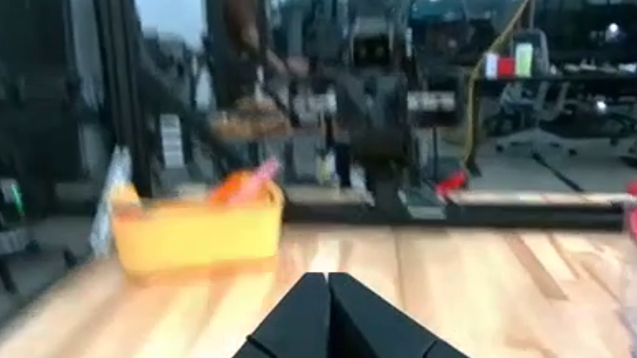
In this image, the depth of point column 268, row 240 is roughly 0.638 m.
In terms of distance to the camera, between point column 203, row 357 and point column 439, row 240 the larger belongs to point column 439, row 240.
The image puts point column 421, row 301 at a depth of 0.547 m.
